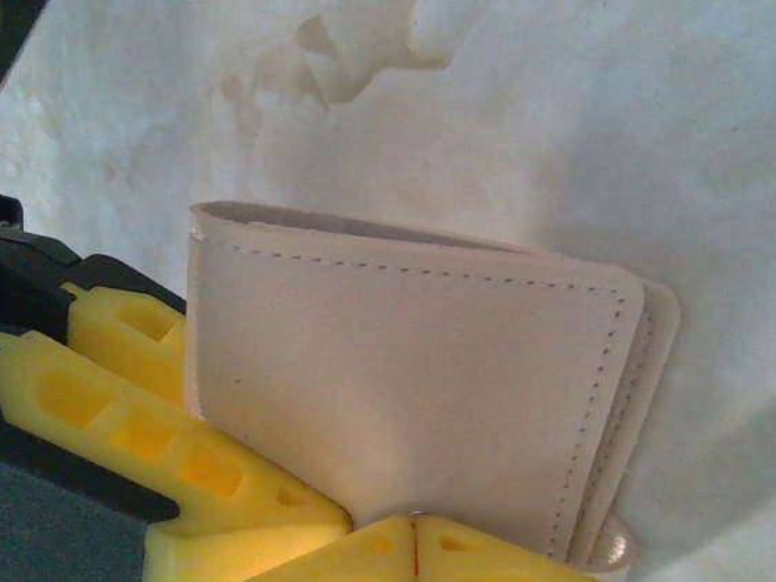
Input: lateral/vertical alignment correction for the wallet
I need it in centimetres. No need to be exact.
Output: right: 1, up: 3
